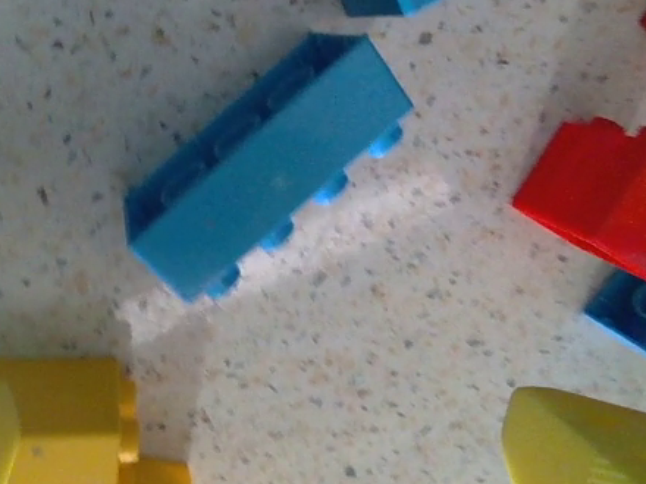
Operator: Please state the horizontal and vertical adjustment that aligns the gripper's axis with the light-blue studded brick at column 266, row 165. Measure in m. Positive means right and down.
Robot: 0.001, -0.028
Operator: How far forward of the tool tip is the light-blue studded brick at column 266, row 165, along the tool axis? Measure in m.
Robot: 0.039
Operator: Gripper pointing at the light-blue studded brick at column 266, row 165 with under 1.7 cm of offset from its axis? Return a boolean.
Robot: False
